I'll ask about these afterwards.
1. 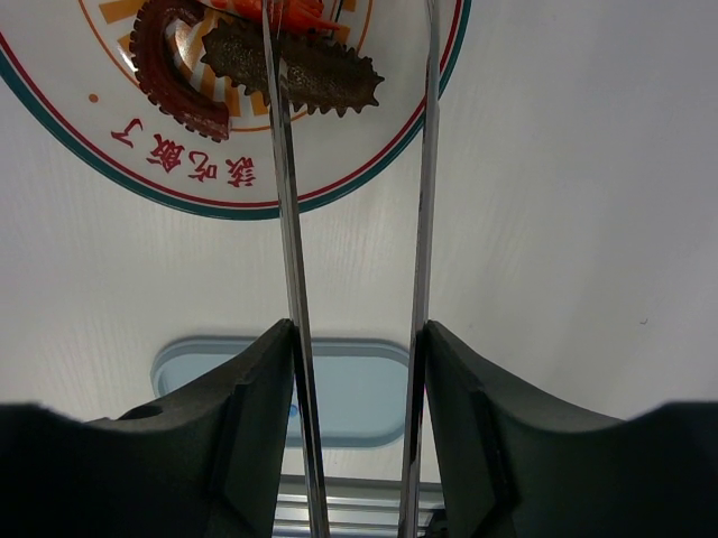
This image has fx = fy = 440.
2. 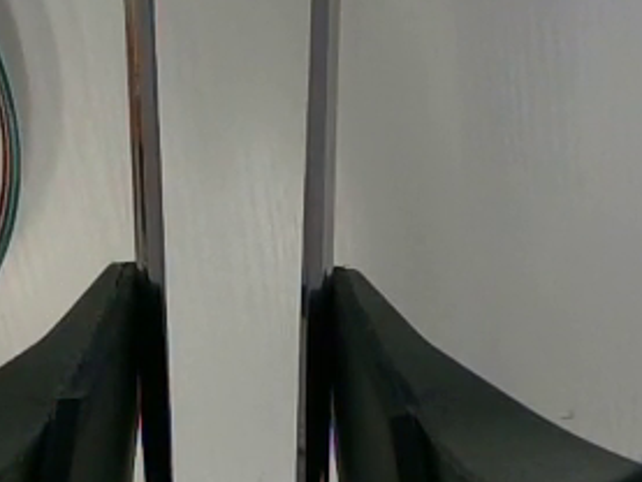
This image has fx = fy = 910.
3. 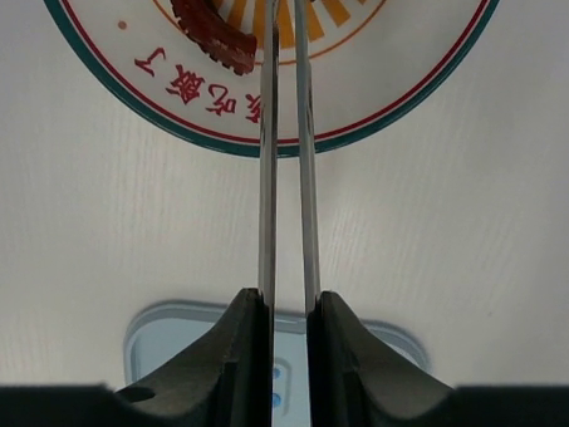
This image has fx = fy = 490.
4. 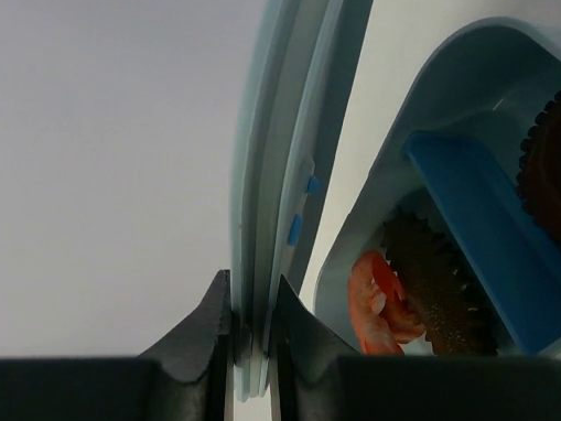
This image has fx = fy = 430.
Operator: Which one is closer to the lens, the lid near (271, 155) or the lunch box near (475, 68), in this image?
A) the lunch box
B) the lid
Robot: B) the lid
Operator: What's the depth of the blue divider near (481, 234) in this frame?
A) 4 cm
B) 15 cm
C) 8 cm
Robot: B) 15 cm
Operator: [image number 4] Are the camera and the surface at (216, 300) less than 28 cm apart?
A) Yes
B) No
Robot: A) Yes
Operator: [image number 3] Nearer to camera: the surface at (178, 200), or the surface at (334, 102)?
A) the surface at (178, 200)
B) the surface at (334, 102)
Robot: B) the surface at (334, 102)
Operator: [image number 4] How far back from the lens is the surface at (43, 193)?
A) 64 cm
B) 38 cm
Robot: B) 38 cm
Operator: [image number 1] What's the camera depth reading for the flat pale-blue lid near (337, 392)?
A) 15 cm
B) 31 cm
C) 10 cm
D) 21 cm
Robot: B) 31 cm
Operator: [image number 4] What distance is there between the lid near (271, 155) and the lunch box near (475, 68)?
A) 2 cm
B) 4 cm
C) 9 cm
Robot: C) 9 cm
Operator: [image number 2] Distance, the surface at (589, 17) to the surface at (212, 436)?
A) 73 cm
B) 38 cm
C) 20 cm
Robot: C) 20 cm
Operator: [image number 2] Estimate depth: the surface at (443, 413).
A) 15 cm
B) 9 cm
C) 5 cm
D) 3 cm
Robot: B) 9 cm
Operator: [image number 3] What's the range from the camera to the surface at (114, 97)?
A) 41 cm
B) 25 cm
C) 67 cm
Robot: B) 25 cm
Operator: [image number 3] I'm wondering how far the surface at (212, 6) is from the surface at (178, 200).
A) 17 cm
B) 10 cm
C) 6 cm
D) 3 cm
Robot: B) 10 cm
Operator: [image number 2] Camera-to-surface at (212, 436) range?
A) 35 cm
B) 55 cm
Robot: A) 35 cm
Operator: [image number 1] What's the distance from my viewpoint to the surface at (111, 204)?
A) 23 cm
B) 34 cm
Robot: A) 23 cm
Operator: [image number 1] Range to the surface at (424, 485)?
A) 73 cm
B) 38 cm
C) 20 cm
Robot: B) 38 cm
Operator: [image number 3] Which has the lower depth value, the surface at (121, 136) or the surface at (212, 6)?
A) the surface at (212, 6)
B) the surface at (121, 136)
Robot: A) the surface at (212, 6)
